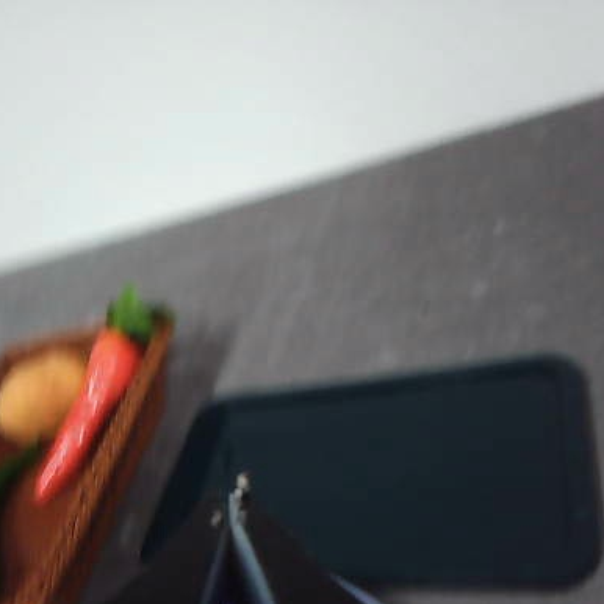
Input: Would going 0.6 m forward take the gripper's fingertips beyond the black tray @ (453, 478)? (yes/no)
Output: Yes.
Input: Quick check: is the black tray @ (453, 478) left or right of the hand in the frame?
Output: right
